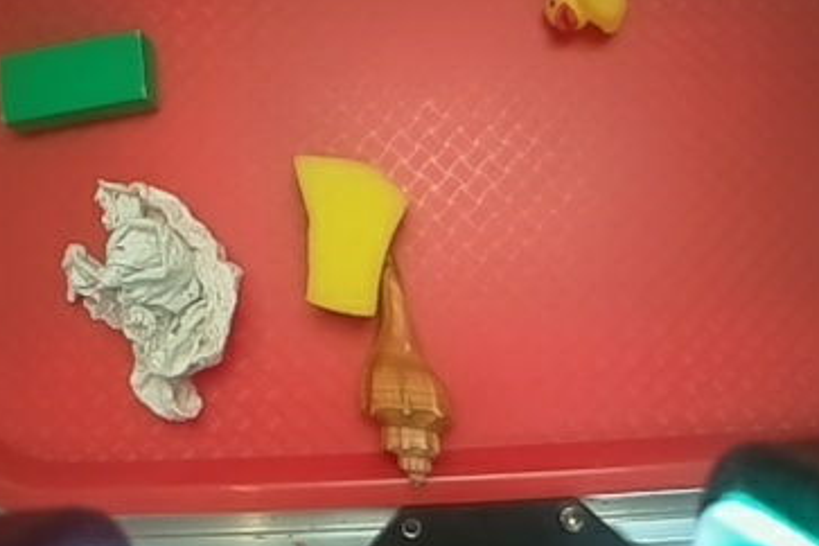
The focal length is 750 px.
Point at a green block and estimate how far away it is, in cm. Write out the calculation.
Position in the image: (77, 80)
Opposite edges: (2, 95), (155, 68)
Size in the image = sqrt((155 - 2)^2 + (95 - 68)^2) = 155 px
True size: about 6.6 cm
Depth = focal length * true size / size in the image = 750 * 6.6 / 155 = 31.9 cm
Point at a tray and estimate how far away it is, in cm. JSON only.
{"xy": [718, 307], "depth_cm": 30.9}
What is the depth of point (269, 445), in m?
0.302
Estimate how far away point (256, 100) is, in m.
0.314
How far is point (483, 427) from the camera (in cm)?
30.3
